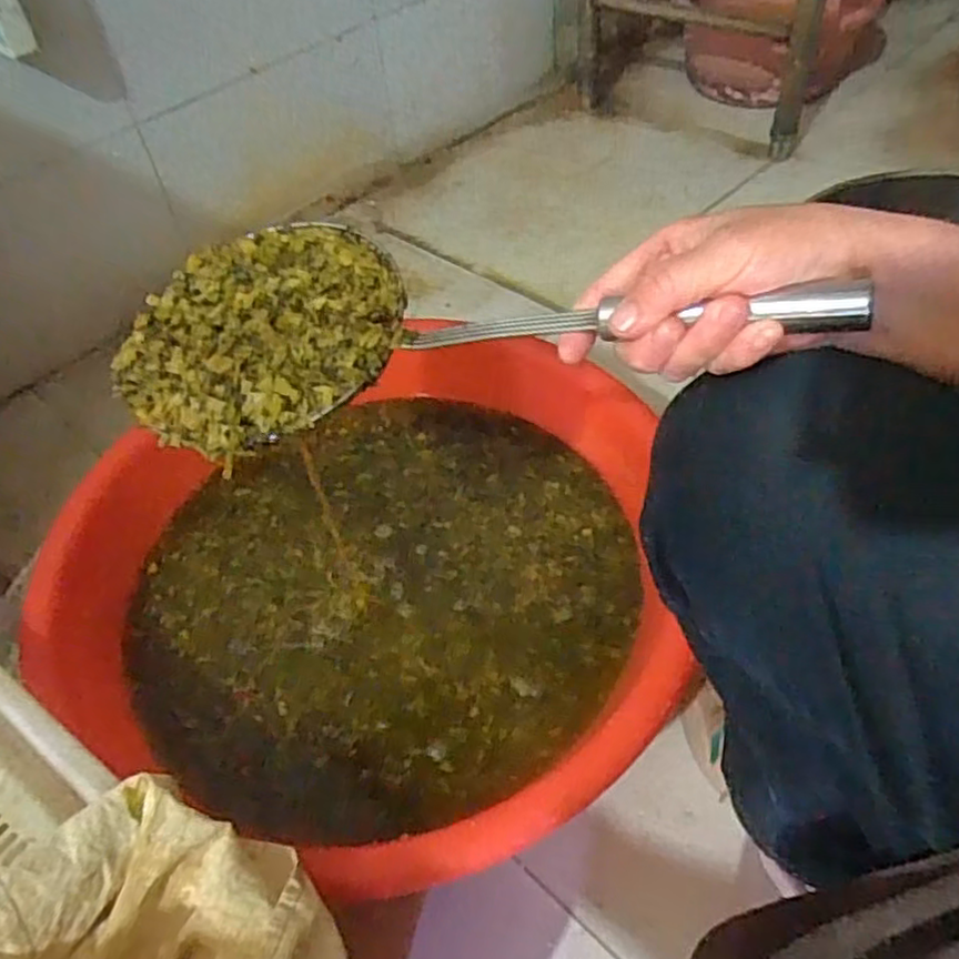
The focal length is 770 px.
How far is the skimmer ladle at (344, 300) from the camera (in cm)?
40.8
